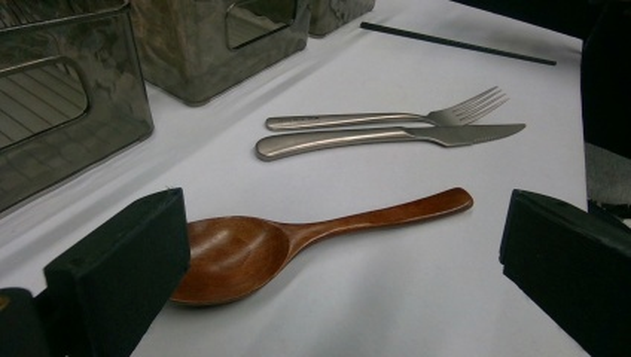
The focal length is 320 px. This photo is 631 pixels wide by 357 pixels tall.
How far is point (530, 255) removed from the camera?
0.08 metres

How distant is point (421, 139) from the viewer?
0.788 feet

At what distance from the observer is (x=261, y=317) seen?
13.8 cm

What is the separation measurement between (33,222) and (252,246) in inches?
4.17

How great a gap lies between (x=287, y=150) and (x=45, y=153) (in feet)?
0.41

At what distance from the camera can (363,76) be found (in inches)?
11.89

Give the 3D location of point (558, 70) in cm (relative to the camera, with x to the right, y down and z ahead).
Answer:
(28.6, -12.7, 37.6)

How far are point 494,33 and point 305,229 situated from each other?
43.6cm

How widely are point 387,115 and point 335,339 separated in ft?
0.57

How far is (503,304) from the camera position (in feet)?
0.52

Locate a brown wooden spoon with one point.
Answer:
[246, 249]

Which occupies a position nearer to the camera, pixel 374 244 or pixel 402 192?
pixel 374 244

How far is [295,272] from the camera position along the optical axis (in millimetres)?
154

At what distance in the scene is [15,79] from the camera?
22.1cm

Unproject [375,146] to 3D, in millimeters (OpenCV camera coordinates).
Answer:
(43, -23, 230)

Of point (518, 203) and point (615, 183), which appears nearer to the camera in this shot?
point (518, 203)

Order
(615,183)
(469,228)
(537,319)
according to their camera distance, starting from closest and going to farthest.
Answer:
(537,319) → (469,228) → (615,183)

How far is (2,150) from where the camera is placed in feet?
0.46
